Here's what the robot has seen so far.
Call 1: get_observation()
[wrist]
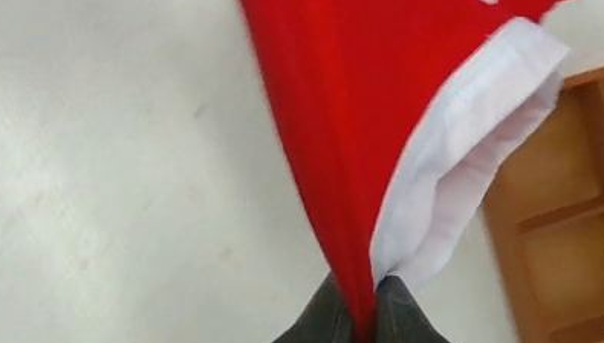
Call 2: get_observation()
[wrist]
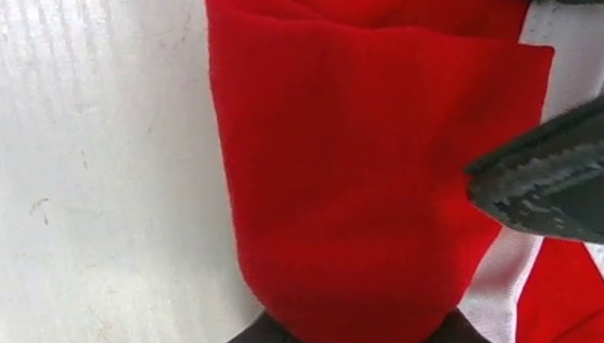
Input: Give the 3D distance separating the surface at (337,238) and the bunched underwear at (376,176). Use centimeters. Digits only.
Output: 1.1
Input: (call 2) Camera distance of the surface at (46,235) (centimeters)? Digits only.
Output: 14.5
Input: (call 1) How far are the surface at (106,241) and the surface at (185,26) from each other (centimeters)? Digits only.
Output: 14.8
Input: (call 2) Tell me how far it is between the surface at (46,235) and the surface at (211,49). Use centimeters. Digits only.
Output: 6.3
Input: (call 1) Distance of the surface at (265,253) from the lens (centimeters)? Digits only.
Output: 44.7
